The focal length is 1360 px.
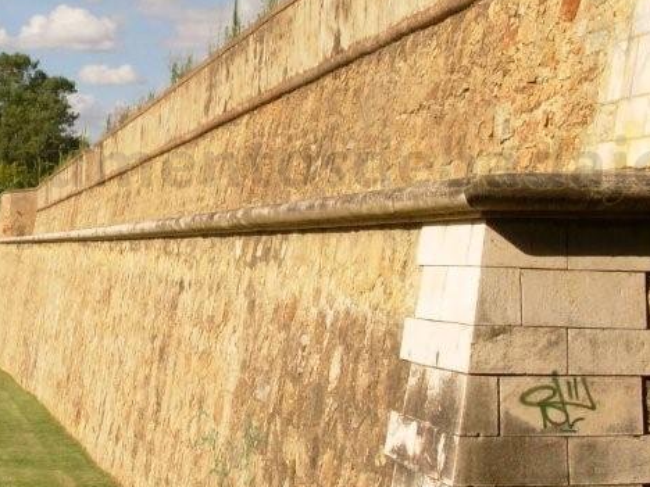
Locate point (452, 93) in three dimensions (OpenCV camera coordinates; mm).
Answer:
(731, -869, 7920)

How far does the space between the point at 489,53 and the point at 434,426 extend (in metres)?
2.91

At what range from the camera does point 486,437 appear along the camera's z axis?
4.95m

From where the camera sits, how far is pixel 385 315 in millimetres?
6166

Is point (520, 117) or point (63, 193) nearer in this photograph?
point (520, 117)

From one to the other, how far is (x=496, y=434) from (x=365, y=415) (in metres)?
1.27

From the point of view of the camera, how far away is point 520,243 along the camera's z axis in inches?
199

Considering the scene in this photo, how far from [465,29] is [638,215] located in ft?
9.87

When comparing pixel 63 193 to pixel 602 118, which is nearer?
pixel 602 118

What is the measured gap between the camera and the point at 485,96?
24.5ft

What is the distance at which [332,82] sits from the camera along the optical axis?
10088 millimetres

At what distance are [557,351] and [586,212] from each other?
0.51 m

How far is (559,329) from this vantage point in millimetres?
5035

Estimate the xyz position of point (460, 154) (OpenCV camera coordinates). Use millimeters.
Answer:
(750, -497, 7657)

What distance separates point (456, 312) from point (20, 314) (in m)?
25.2

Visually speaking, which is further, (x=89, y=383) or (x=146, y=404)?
(x=89, y=383)

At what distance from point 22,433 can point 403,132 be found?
9.81m

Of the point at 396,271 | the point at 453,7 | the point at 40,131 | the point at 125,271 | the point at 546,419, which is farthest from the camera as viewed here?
the point at 40,131

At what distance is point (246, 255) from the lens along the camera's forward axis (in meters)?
9.07

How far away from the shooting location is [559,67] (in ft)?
22.4

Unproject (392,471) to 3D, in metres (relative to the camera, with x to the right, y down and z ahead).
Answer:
(0.27, 0.92, 5.59)

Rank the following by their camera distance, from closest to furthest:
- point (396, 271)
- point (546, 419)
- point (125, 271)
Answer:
point (546, 419), point (396, 271), point (125, 271)

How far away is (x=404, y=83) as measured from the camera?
8648 millimetres
